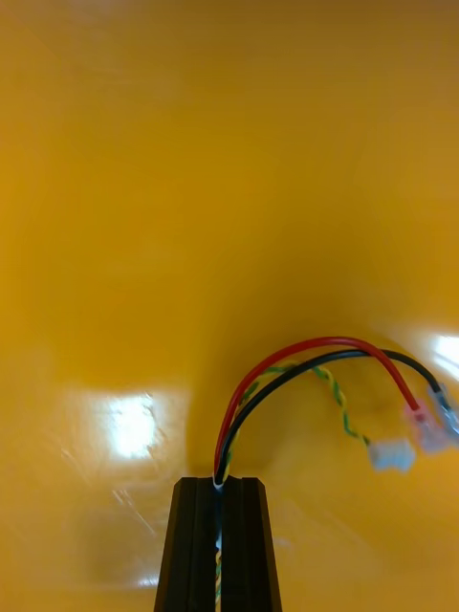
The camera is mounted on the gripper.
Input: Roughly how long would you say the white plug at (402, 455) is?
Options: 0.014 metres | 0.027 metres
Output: 0.014 metres
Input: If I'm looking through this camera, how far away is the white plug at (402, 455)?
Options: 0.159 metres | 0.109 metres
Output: 0.109 metres
